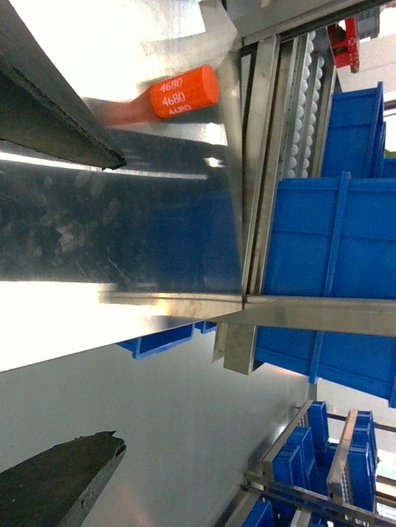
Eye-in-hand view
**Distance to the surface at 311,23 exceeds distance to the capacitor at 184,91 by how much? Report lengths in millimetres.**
About 259 millimeters.

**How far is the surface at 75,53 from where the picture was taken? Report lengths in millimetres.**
About 341 millimeters.

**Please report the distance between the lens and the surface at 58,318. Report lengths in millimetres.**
About 327 millimeters.

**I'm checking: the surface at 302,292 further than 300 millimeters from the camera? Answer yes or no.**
Yes.

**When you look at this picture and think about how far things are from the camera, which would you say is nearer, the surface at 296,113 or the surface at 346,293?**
The surface at 346,293.

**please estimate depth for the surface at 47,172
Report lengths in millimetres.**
About 314 millimeters.

